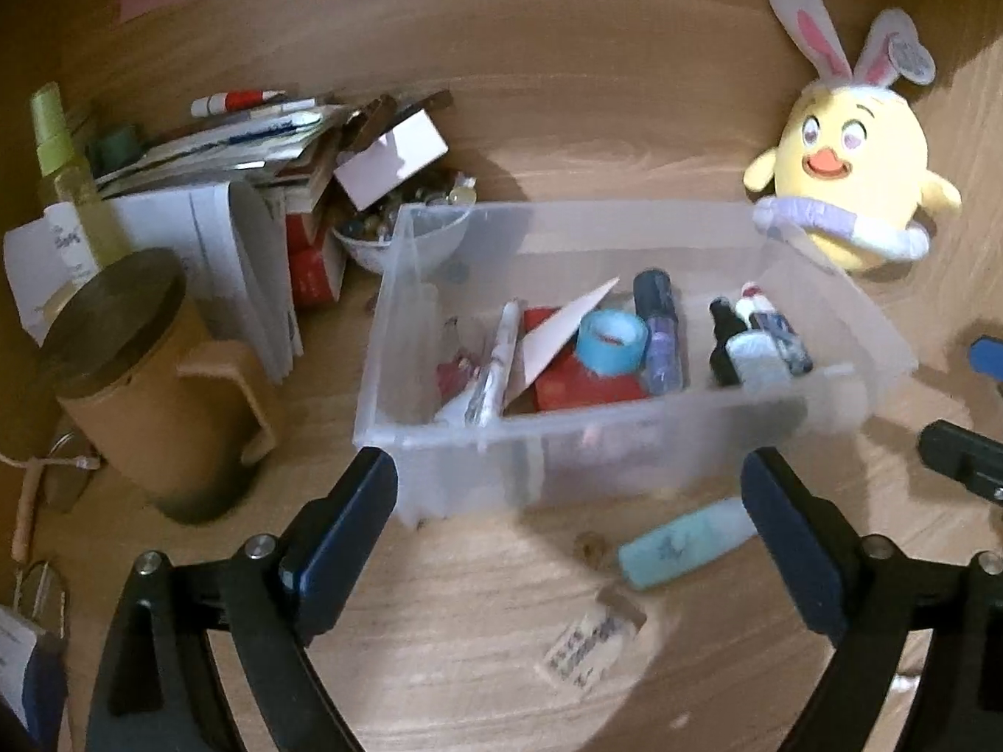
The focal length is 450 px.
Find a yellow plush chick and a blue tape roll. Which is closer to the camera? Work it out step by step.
Yellow plush chick: at (850, 175), depth ≈ 30.5 cm
Blue tape roll: at (612, 338), depth ≈ 26.5 cm
Compare the depths: 26.5 < 30.5
Closer: blue tape roll
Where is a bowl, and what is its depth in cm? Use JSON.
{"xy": [436, 245], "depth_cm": 27.0}
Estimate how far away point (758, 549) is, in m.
0.188
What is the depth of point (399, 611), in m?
0.157
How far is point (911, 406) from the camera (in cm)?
25.8
